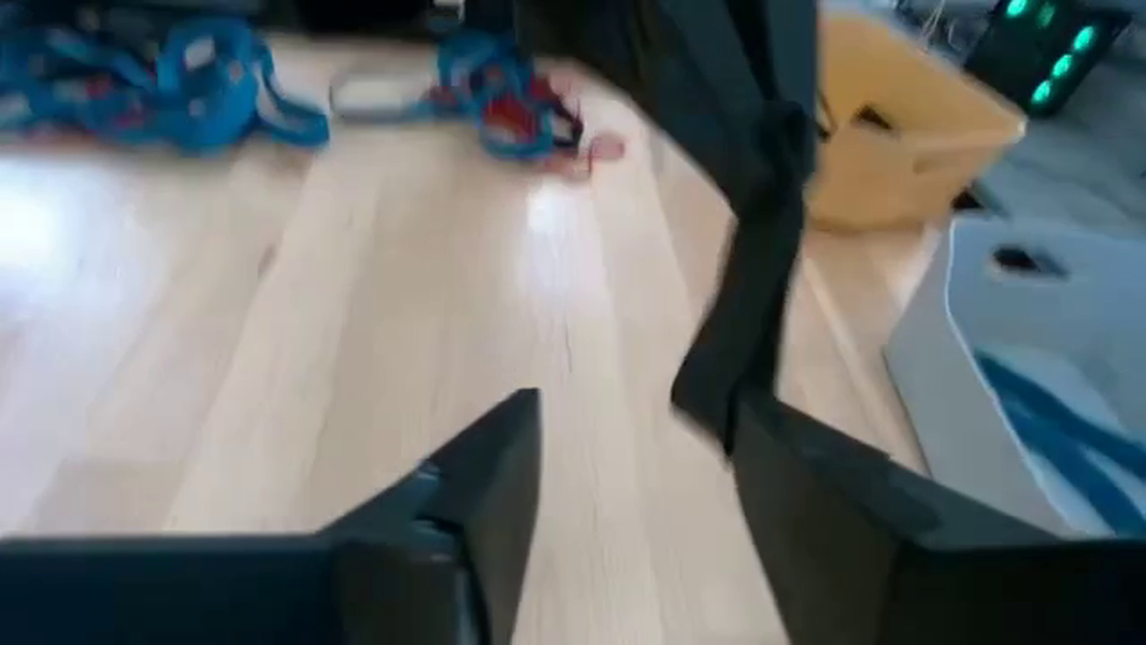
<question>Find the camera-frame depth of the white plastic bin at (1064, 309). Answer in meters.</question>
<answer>Roughly 0.329 meters</answer>
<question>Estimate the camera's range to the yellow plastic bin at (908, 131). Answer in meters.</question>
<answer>Roughly 0.460 meters</answer>
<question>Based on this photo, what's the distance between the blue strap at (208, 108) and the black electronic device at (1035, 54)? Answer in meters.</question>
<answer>Roughly 3.431 meters</answer>
